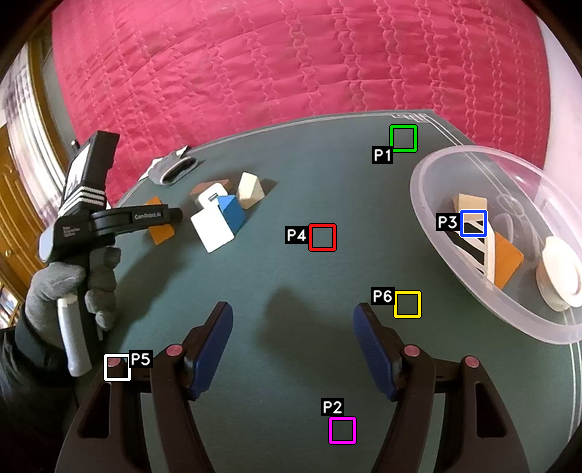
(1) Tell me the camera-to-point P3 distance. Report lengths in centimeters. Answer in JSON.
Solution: {"answer_cm": 10.0}
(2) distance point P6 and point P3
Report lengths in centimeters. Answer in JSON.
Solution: {"answer_cm": 6.7}
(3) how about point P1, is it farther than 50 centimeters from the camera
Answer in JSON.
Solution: {"answer": false}
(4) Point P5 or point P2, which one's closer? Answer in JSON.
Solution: {"answer": "point P5"}
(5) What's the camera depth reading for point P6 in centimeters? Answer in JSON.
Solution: {"answer_cm": 12.8}
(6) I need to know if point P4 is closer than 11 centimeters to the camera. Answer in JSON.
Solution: {"answer": false}
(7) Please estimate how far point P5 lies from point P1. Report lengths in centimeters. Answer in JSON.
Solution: {"answer_cm": 39.8}
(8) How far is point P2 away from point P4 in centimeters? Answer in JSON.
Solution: {"answer_cm": 14.7}
